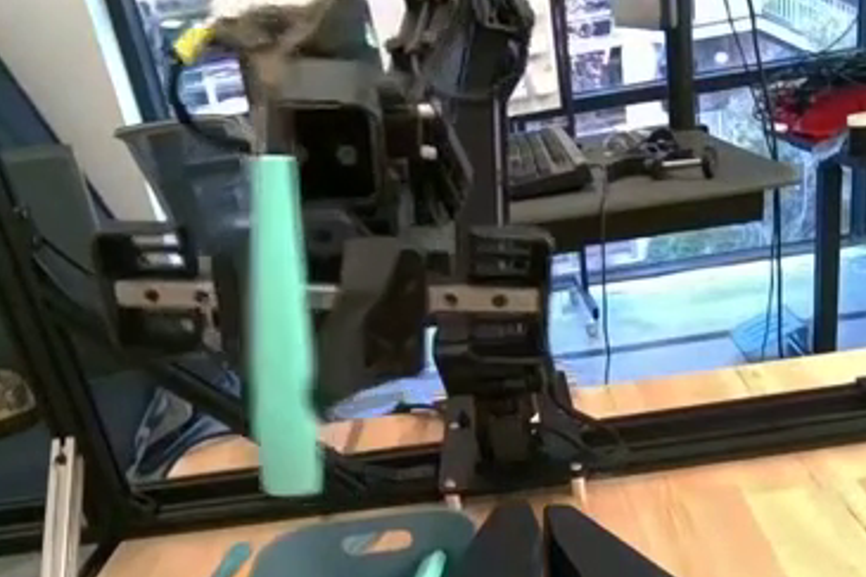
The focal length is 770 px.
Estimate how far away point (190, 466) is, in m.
0.78
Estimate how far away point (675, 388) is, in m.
0.80
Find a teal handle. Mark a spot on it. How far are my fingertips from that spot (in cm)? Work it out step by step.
Where the fingertips would meet: pixel (557, 529), depth ≈ 10.9 cm
Teal handle: pixel (281, 362), depth ≈ 23.8 cm
Ahead = object depth − fingertip depth = 23.8 − 10.9 = 12.9 cm
Right of the fingertips ≈ -7.3 cm
Down from the fingertips ≈ -3.0 cm
Distance = √(ahead² + right² + down²) = √(12.9² + (-7.3)² + (-3.0)²) = 15.1 cm
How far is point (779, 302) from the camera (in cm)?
300.8
